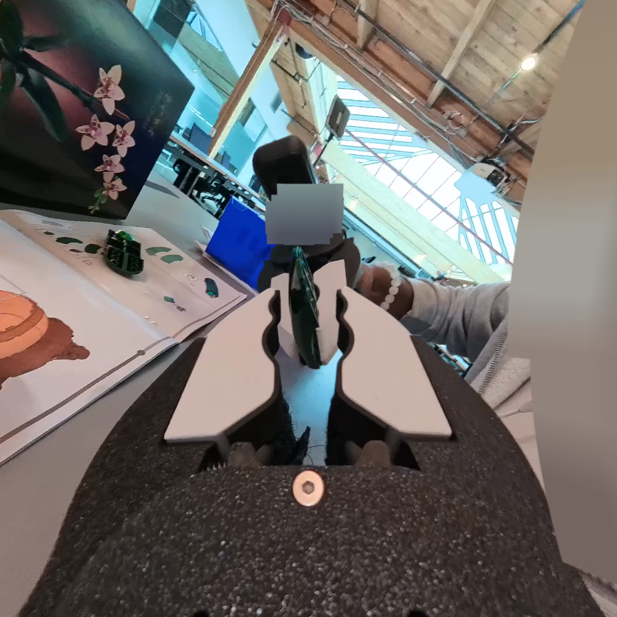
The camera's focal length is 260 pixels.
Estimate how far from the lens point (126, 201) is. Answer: 33.2 cm
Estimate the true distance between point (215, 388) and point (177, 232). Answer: 45.9 cm
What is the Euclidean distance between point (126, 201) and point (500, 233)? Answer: 621.9 cm
